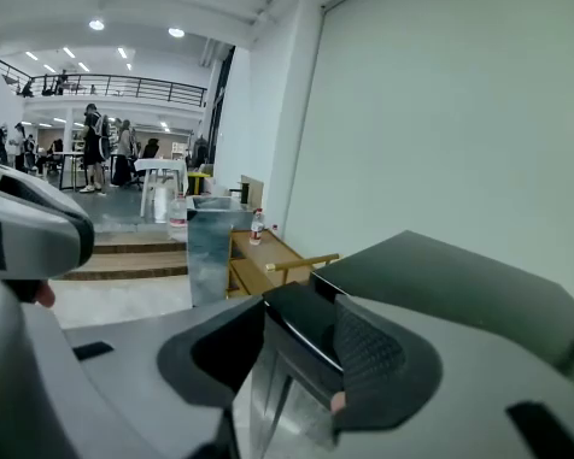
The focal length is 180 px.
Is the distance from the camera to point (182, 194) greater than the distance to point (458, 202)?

yes

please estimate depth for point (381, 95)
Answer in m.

0.71m

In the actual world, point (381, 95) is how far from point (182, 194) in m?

2.39m

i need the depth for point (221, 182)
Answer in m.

2.66m

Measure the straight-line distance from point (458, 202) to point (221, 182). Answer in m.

2.78m

